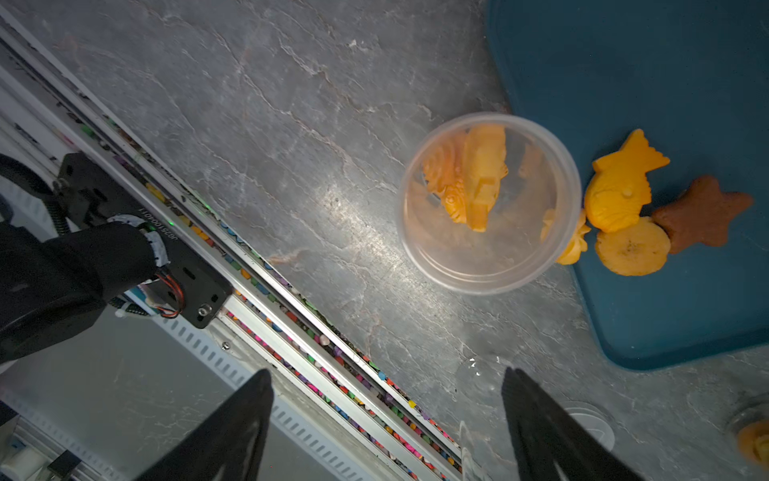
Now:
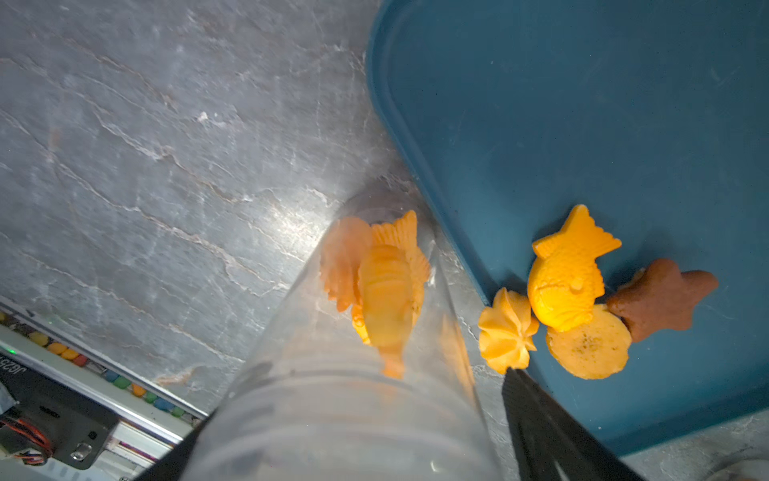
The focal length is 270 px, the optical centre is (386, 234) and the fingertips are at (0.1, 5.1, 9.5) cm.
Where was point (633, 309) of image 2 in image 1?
[674, 216]
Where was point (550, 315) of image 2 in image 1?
[602, 215]
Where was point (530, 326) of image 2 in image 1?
[583, 226]
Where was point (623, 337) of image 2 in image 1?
[663, 243]
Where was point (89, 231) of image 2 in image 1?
[251, 128]
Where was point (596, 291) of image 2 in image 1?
[643, 198]
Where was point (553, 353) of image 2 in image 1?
[600, 254]
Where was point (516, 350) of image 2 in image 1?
[570, 243]
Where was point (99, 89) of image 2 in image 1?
[285, 19]
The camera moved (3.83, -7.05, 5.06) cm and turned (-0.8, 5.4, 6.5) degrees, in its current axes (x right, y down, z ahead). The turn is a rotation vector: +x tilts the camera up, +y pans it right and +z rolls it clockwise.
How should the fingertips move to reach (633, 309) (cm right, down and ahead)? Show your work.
Match in image 1: (674, 216)
Lens distortion: small
Without the rotation = (674, 216) rotated by (0.8, -5.4, -6.5) degrees = (621, 186)
Shift in y = 186 - 309 = -123 px
Pixels from centre = 186 - 234 = -48 px
Depth = (focal length · move down - pixels from centre · move ahead) / shift = (270 · (-7.05) - (-48) · 5.06) / (-123) = (-1903.5 - (-242.88)) / (-123) = -1660.62 / (-123) = 13.5 cm
Right of the camera ≈ 12.4 cm
Down from the camera ≈ 3.5 cm
Offset = (right, down, depth) - fingertips = (12.4, 3.5, 13.5) - (0.1, 5.1, 9.5) = (12.3, -1.6, 4.0) cm
Would the fingertips close on that exact spot? no
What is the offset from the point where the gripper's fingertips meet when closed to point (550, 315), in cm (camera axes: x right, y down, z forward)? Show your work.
Match in image 1: (602, 215)
Lens distortion: small
Without the rotation = (602, 215) rotated by (0.8, -5.4, -6.5) degrees = (560, 191)
Shift in y = 191 - 315 = -124 px
Pixels from centre = 191 - 234 = -43 px
Depth = (focal length · move down - pixels from centre · move ahead) / shift = (270 · (-7.05) - (-43) · 5.06) / (-124) = (-1903.5 - (-217.58)) / (-124) = -1685.92 / (-124) = 13.6 cm
Right of the camera ≈ 8.3 cm
Down from the camera ≈ 3.8 cm
Offset = (right, down, depth) - fingertips = (8.3, 3.8, 13.6) - (0.1, 5.1, 9.5) = (8.2, -1.3, 4.1) cm
Would the fingertips close on that exact spot? no
